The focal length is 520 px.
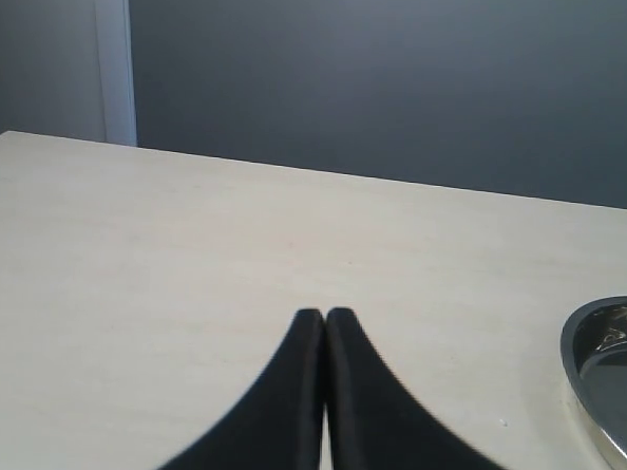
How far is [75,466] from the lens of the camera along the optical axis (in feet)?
0.998

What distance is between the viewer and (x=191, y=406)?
13.73 inches

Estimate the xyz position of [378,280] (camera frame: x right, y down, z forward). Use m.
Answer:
(0.062, 0.043, 0.497)

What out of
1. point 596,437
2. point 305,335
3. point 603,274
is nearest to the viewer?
point 305,335

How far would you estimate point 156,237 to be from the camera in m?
0.519

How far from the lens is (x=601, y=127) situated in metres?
0.915

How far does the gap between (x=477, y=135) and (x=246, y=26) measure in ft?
1.496

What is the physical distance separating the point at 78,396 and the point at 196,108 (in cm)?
71.4

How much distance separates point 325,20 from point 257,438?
2.916 ft

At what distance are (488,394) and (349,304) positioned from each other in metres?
0.132

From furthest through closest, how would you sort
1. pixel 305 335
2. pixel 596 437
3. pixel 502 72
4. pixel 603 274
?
pixel 502 72 > pixel 603 274 > pixel 596 437 > pixel 305 335

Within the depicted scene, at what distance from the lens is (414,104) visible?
0.924 meters

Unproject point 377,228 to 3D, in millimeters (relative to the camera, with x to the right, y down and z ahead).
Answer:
(72, -7, 585)

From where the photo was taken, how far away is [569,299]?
505mm

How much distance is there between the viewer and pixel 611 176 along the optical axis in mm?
958

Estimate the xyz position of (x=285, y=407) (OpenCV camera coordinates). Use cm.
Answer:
(-0.4, 2.5, 7.8)

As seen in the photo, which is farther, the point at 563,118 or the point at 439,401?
the point at 563,118

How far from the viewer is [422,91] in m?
0.911

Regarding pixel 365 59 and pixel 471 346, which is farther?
pixel 365 59

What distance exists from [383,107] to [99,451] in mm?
758

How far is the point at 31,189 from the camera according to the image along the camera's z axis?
1.880 ft

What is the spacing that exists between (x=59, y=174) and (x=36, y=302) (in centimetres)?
24.2
